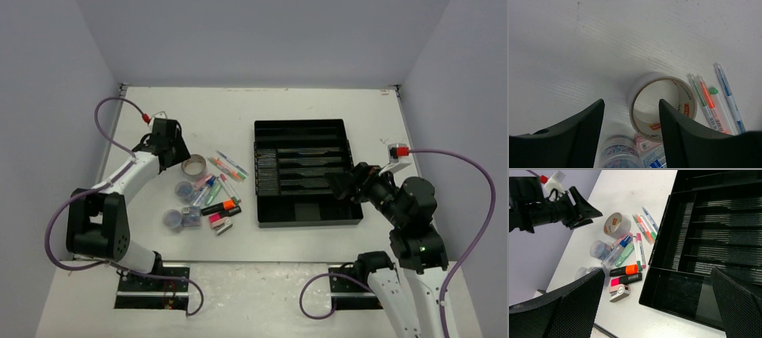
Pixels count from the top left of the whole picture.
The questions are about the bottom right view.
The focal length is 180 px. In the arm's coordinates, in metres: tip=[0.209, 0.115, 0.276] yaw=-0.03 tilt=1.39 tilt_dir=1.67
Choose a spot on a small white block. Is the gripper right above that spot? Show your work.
Small white block: at (619, 292)
Going straight down, the gripper lands at: (737, 306)
Gap right in the picture: about -0.290 m
Gap up in the picture: about 0.058 m
Picture right, in the arm's axes = (cos(yaw), sin(yaw)) = (cos(-0.03), sin(-0.03)) = (1.000, -0.030)
Picture up, in the arm's axes = (-sin(yaw), cos(yaw)) = (0.030, 1.000)
Move = gap right * picture right + gap up * picture up = -0.290 * (1.000, -0.030) + 0.058 * (0.030, 1.000) = (-0.288, 0.067) m
Goal = tip + move = (0.209, 0.115) + (-0.288, 0.067) = (-0.079, 0.182) m
Distance to move = sqrt((-0.288)^2 + 0.067^2) = 0.296 m
Lined up (within 0.02 m)? 0.296 >= 0.02, so no
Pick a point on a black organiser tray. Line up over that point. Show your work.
Black organiser tray: at (668, 214)
Going straight down, the gripper lands at: (737, 306)
Gap right in the picture: about -0.124 m
Gap up in the picture: about 0.241 m
Picture right, in the arm's axes = (cos(yaw), sin(yaw)) = (cos(-0.03), sin(-0.03)) = (1.000, -0.030)
Picture up, in the arm's axes = (-sin(yaw), cos(yaw)) = (0.030, 1.000)
Move = gap right * picture right + gap up * picture up = -0.124 * (1.000, -0.030) + 0.241 * (0.030, 1.000) = (-0.117, 0.245) m
Goal = tip + move = (0.209, 0.115) + (-0.117, 0.245) = (0.092, 0.360) m
Distance to move = sqrt((-0.117)^2 + 0.245^2) = 0.272 m
Lined up already (within 0.02 m)? 0.272 >= 0.02, so no
